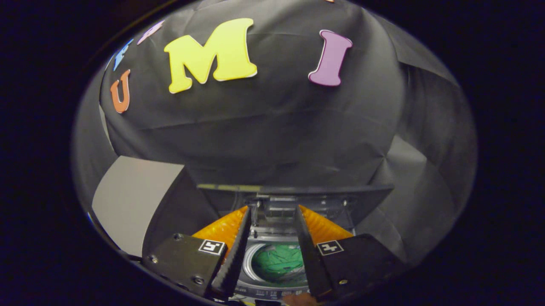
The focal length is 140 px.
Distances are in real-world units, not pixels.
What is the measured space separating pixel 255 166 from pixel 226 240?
0.669 metres

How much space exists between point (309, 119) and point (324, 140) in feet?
0.479

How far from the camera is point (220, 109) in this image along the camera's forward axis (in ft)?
1.613

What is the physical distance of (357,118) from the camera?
48.7cm

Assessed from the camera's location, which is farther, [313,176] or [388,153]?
[313,176]

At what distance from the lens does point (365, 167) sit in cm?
57.4

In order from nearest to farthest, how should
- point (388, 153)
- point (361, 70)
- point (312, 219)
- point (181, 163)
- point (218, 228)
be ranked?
point (218, 228), point (312, 219), point (361, 70), point (388, 153), point (181, 163)

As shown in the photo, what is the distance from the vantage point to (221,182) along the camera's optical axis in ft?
2.762

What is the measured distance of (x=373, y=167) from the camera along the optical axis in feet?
1.792

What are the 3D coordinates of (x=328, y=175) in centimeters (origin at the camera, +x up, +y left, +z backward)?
(-13.7, -29.8, -74.0)

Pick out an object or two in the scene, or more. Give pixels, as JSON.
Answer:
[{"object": "grey panel", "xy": [132, 199]}, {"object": "washing machine", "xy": [272, 236]}, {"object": "green garment", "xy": [279, 261]}]

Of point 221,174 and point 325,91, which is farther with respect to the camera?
point 221,174

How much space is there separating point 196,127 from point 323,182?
30.60 inches

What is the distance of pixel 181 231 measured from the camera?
0.606 ft

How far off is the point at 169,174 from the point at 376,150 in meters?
0.741

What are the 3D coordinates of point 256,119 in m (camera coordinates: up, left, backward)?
(0.163, 0.081, -0.540)

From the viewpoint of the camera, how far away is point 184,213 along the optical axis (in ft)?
0.704

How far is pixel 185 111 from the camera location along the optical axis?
47.6 cm
